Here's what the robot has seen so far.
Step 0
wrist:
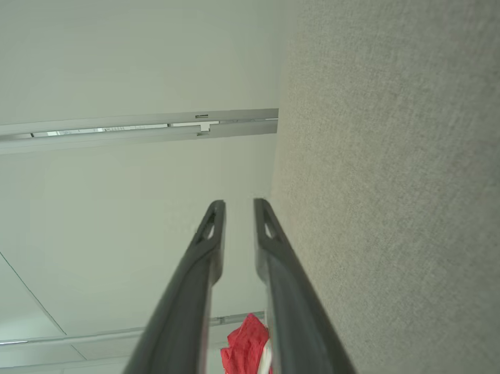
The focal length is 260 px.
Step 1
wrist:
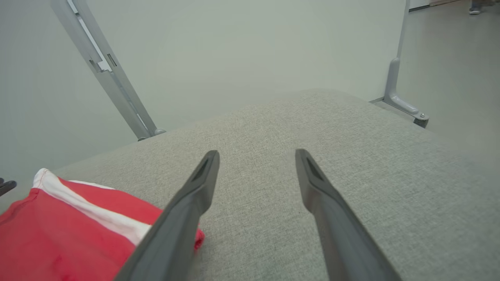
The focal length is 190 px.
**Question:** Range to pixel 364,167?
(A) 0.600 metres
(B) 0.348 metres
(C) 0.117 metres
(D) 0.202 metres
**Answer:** (D) 0.202 metres

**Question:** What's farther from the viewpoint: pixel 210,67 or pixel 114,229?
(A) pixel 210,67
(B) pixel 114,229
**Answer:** (A) pixel 210,67

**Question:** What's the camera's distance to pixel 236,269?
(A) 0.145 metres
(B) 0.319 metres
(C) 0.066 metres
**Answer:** (A) 0.145 metres

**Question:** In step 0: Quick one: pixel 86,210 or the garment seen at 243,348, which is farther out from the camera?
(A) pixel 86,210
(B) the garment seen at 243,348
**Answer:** (A) pixel 86,210

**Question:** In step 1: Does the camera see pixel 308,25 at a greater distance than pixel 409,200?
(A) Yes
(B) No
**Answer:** (A) Yes

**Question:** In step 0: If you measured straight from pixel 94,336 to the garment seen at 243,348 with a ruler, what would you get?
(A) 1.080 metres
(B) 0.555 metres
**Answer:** (A) 1.080 metres

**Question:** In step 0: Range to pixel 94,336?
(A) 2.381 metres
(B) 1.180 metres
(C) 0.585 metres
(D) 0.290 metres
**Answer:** (B) 1.180 metres

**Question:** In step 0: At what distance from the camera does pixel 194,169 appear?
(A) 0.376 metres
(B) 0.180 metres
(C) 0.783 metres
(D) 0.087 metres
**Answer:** (C) 0.783 metres

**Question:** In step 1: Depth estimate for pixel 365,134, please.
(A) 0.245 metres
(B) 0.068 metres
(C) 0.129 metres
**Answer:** (A) 0.245 metres

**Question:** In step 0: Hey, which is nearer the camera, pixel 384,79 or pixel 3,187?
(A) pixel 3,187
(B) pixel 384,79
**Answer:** (B) pixel 384,79

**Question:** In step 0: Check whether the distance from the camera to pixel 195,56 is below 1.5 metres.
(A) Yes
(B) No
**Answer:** (A) Yes

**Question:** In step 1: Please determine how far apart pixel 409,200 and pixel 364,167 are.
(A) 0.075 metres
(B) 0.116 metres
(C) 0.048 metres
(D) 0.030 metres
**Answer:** (C) 0.048 metres

